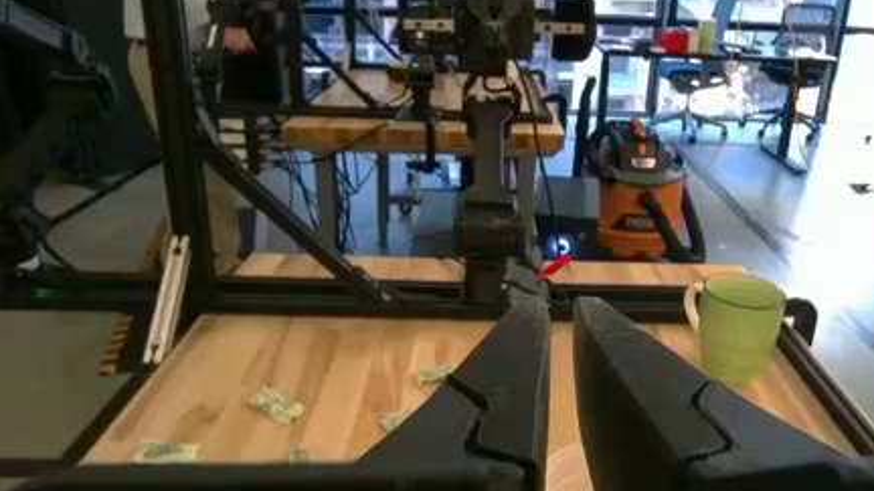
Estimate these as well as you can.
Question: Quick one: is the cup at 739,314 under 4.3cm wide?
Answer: No

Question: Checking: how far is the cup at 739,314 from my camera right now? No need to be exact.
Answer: The distance from the camera to the cup at 739,314 is 69cm.

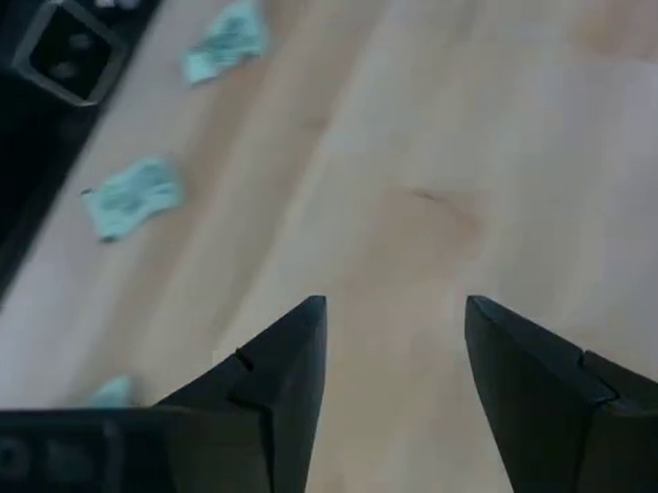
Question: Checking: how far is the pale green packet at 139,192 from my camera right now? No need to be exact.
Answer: The distance from the camera to the pale green packet at 139,192 is 24cm.

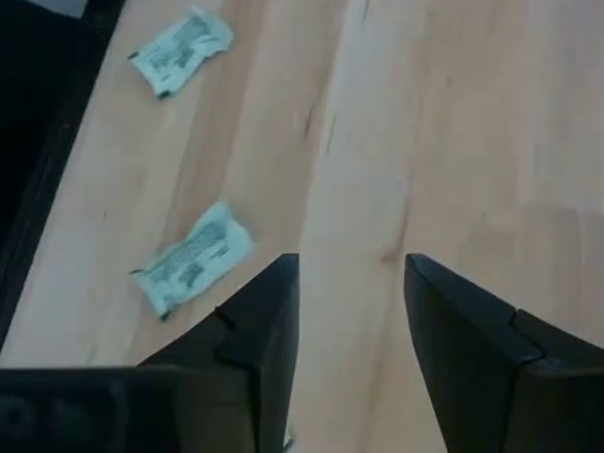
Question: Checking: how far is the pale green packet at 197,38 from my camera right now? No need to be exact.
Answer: The distance from the camera to the pale green packet at 197,38 is 25cm.

